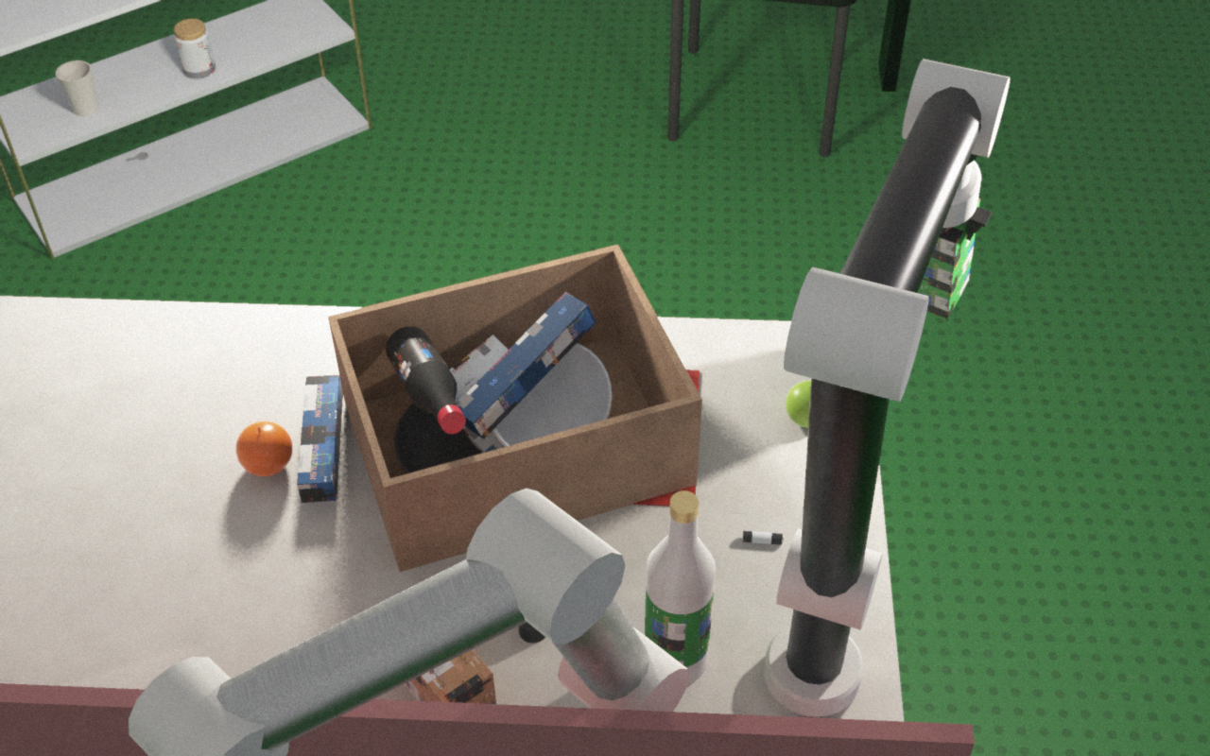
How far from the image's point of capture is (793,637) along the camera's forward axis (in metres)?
1.669

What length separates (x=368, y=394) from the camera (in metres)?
2.034

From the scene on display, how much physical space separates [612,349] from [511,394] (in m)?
0.304

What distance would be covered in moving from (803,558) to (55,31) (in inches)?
89.05

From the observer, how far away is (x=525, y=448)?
1.767m

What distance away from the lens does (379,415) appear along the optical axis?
202.6cm

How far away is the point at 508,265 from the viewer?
341.9 centimetres

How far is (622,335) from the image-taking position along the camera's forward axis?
2.073 m

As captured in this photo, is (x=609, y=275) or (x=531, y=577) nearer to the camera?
(x=531, y=577)

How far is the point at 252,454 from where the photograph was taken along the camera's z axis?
1912mm

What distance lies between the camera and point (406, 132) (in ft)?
12.315

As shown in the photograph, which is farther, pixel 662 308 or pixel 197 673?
pixel 662 308

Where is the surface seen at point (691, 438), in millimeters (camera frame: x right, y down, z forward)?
(109, 75, 1866)

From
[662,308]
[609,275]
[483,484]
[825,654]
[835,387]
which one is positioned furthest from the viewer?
[662,308]

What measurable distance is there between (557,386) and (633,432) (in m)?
0.154

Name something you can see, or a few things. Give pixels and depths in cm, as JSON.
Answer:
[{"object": "bottle", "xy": [681, 589], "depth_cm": 160.1}]

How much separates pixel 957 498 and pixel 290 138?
73.63 inches

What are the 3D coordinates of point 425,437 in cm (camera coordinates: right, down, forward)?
(-23.9, 7.9, 197.9)
